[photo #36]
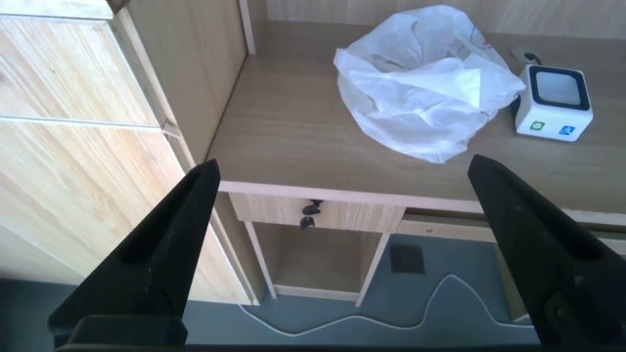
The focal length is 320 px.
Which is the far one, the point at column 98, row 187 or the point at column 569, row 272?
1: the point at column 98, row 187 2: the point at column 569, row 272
1
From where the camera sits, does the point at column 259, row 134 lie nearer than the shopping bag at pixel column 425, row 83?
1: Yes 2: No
2
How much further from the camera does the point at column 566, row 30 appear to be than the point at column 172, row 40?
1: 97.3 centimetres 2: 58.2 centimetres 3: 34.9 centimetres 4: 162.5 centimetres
3
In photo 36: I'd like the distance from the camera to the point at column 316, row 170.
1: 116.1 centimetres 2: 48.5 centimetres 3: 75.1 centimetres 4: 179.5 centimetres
2
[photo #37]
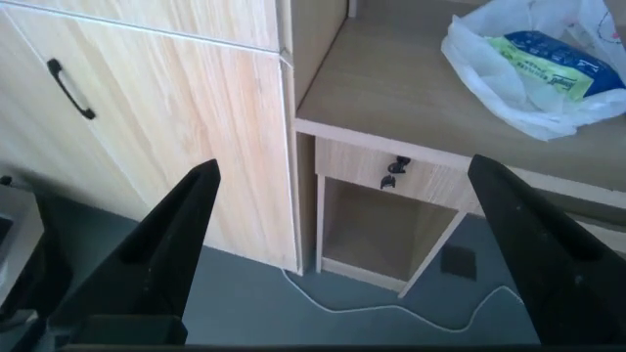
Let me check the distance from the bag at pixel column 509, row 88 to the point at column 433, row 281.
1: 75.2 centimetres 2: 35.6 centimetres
1
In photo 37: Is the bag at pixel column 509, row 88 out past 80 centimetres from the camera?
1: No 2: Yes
1
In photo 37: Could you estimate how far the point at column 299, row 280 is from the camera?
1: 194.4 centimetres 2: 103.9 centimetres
2
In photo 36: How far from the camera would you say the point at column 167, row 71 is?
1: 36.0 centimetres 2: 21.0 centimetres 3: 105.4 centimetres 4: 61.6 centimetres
1
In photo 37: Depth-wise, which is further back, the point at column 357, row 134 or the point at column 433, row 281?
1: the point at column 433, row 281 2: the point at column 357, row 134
1
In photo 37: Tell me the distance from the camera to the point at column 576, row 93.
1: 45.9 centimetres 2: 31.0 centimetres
1
